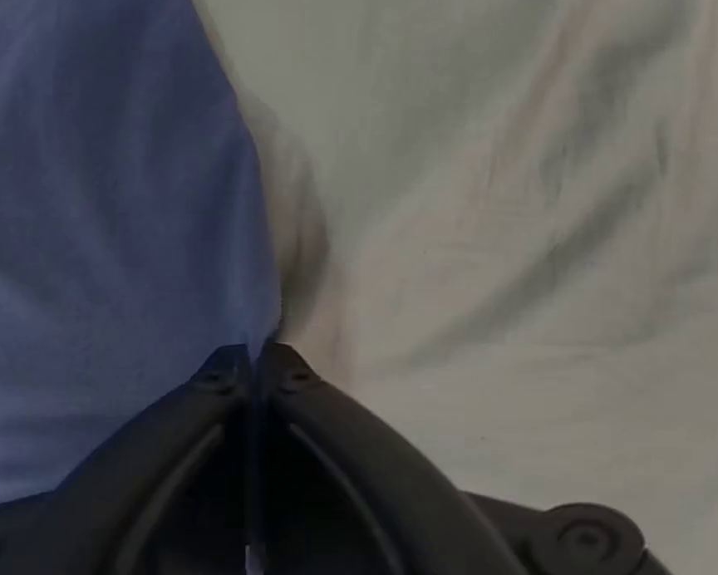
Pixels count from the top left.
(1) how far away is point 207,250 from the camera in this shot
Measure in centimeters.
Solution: 11.6 cm.
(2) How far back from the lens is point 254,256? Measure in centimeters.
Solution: 11.6 cm.
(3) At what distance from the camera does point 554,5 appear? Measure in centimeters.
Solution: 14.2 cm.
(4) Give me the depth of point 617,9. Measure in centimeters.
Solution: 14.8 cm.
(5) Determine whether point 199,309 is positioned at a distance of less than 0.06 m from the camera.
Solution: No.
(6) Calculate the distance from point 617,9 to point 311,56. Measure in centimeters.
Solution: 12.6 cm.
